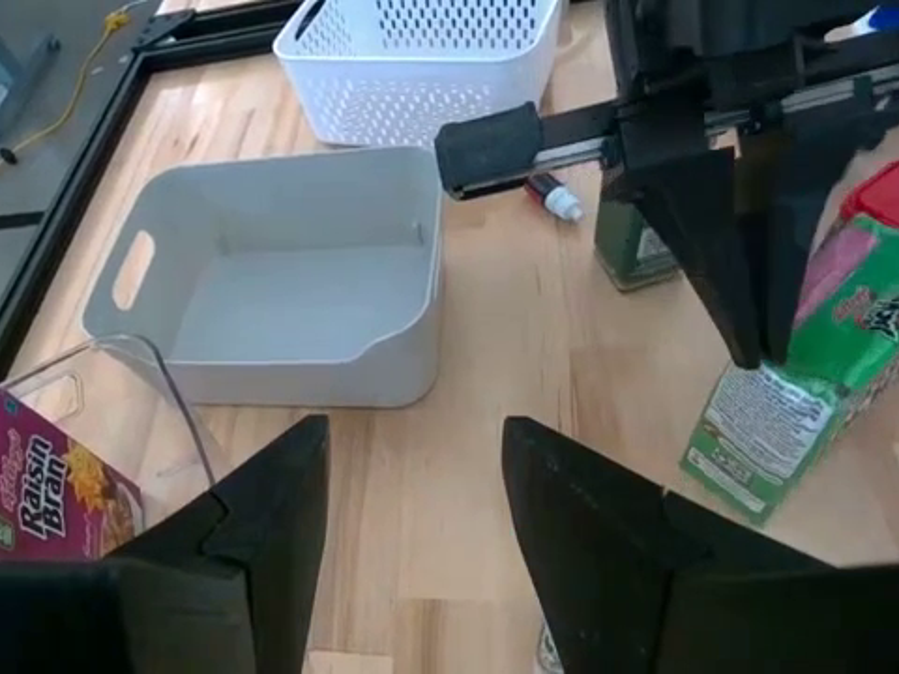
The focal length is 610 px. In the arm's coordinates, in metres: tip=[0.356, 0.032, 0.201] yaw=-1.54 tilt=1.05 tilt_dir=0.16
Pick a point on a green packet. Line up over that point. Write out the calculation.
Green packet: at (789, 382)
Going straight down, the gripper lands: below the picture
Gap right in the picture ≈ 0.110 m
Gap up in the picture ≈ 0.060 m
Picture right, in the arm's axes = (cos(yaw), sin(yaw)) = (cos(-1.54), sin(-1.54)) = (0.031, -1.000)
Picture up, in the arm's axes = (-sin(yaw), cos(yaw)) = (1.000, 0.031)
Move = gap right × picture right + gap up × picture up = 0.110 × (0.031, -1.000) + 0.060 × (1.000, 0.031) = (0.063, -0.108) m
Goal = tip + move = (0.356, 0.032) + (0.063, -0.108) = (0.419, -0.076) m
Distance to move = √(0.063² + (-0.108)²) = 0.125 m
Lined up before moving (within 0.02 m)? 0.125 ≥ 0.02, so no
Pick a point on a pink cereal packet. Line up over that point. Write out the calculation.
Pink cereal packet: at (6, 489)
Going straight down, the gripper lands: below the picture
Gap right in the picture ≈ -0.176 m
Gap up in the picture ≈ 0.051 m
Picture right, in the arm's axes = (cos(yaw), sin(yaw)) = (cos(-1.54), sin(-1.54)) = (0.031, -1.000)
Picture up, in the arm's axes = (-sin(yaw), cos(yaw)) = (1.000, 0.031)
Move = gap right × picture right + gap up × picture up = -0.176 × (0.031, -1.000) + 0.051 × (1.000, 0.031) = (0.046, 0.178) m
Goal = tip + move = (0.356, 0.032) + (0.046, 0.178) = (0.402, 0.210) m
Distance to move = √(0.046² + 0.178²) = 0.184 m
Lined up before moving (within 0.02 m)? 0.184 ≥ 0.02, so no
